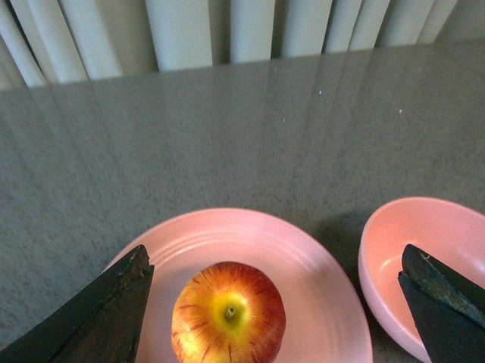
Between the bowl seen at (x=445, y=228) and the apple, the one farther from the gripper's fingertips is the bowl.
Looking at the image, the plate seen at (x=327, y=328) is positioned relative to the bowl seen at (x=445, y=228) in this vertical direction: down.
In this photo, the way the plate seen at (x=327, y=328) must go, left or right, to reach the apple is left.
